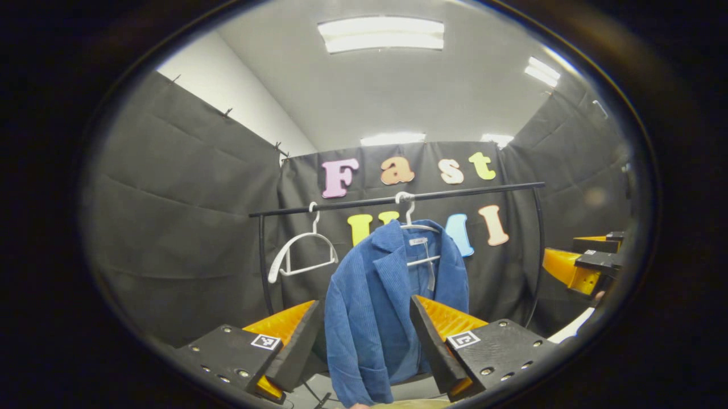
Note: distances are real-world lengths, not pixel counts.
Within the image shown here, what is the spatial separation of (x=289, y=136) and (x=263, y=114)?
1.929ft

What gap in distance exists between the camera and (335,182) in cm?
129.5

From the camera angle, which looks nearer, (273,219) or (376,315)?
(376,315)

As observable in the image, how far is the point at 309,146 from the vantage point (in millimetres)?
2707

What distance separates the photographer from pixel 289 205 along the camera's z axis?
1.214 meters

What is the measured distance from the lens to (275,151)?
1364 millimetres

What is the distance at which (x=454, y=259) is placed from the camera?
0.436m

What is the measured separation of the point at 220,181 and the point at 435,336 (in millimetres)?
1154

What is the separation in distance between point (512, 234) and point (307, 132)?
3033 millimetres

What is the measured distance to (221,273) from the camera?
2.206ft

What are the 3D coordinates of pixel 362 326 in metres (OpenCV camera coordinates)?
(-0.003, 0.267, 0.285)

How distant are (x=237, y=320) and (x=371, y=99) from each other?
112.64 inches

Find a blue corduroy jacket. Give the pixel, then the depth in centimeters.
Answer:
(375, 307), 31.8 centimeters

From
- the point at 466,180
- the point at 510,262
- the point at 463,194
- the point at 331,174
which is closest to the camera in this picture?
the point at 463,194

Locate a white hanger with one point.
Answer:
(410, 225)

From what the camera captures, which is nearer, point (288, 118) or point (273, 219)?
point (273, 219)

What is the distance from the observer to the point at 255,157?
111.4cm

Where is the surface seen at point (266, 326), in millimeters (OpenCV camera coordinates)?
(-66, 92, 83)

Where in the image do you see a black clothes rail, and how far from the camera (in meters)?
(397, 199), 0.452 meters

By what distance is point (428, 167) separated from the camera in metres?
1.189
